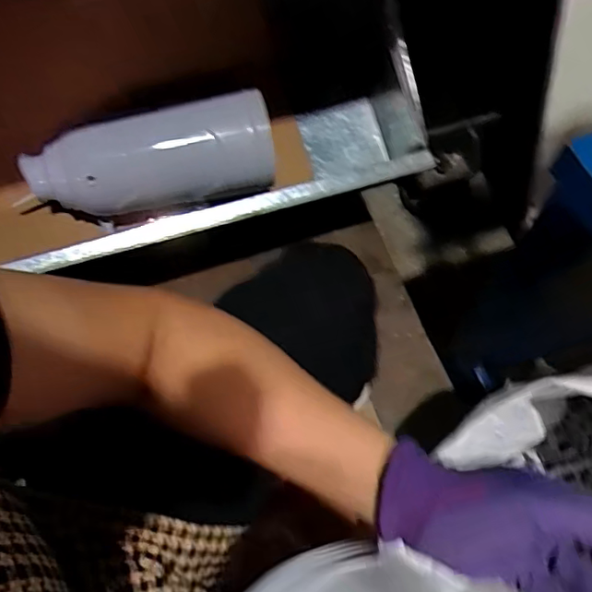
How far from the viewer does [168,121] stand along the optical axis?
78.5 centimetres

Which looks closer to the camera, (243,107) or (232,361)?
(232,361)

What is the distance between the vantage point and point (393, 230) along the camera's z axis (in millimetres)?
1272

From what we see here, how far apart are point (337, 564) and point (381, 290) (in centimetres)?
69.3

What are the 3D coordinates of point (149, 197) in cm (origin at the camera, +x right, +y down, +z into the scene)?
(-20.7, -13.9, 81.3)

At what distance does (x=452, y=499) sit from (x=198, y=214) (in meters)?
0.560

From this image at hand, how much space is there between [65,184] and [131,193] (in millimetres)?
89

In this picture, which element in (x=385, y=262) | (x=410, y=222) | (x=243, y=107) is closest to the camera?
(x=243, y=107)

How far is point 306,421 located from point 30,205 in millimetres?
631

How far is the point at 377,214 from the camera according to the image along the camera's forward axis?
4.148ft

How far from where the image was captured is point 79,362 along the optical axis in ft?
1.202

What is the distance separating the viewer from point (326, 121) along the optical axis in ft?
3.285

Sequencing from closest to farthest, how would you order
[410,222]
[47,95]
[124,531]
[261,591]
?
[261,591] → [124,531] → [47,95] → [410,222]

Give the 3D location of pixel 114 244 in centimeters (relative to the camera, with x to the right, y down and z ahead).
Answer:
(-24.4, -6.9, 77.1)

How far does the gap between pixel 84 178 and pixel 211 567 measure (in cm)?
52.8

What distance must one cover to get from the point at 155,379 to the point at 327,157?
669 millimetres

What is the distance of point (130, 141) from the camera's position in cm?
78.2

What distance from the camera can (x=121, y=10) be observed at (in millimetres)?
804

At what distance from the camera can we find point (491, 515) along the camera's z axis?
1.110ft

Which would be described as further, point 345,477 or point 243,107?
point 243,107

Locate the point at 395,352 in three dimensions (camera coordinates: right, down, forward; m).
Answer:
(0.170, 0.097, 0.984)

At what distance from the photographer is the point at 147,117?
0.768 meters

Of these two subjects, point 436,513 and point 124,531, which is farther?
point 124,531
